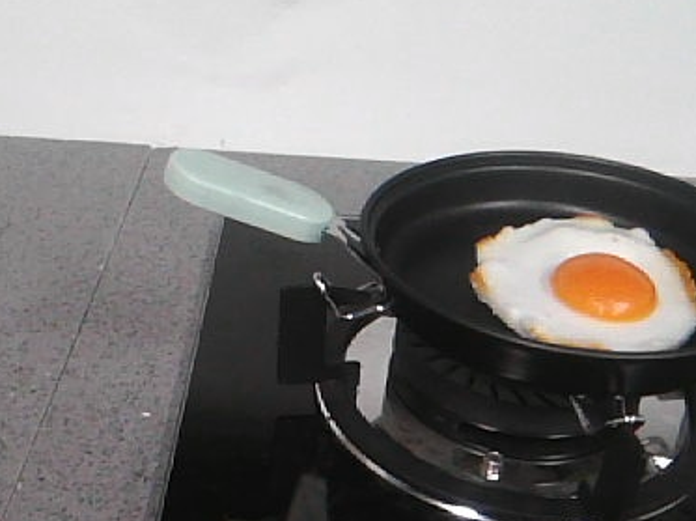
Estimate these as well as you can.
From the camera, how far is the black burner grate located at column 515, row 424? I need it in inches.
14.3 inches
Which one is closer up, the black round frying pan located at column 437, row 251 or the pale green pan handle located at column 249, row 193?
the pale green pan handle
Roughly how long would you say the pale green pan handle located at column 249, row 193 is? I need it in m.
0.072 meters
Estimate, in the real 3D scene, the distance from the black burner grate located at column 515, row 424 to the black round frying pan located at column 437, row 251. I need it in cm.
9.1 centimeters
